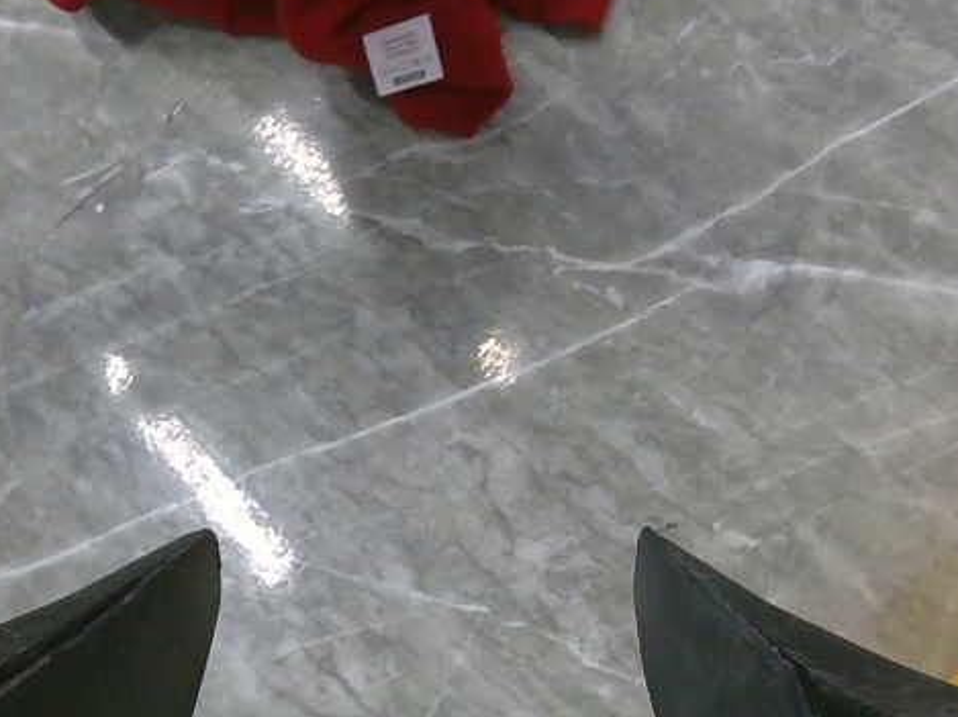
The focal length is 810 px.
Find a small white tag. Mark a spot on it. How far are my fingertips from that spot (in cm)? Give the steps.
Where the fingertips would meet: pixel (422, 553), depth ≈ 14.9 cm
Small white tag: pixel (401, 50), depth ≈ 29.7 cm
Ahead = object depth - fingertip depth = 29.7 - 14.9 = 14.8 cm
Right of the fingertips ≈ -1.3 cm
Down from the fingertips ≈ -16.8 cm
Straight-line distance = √(ahead² + right² + down²) = √(14.8² + (-1.3)² + (-16.8)²) = 22.4 cm
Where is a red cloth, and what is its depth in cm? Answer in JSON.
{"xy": [323, 9], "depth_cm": 29.6}
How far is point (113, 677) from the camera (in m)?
0.104
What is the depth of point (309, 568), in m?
0.329
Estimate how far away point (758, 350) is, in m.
0.311
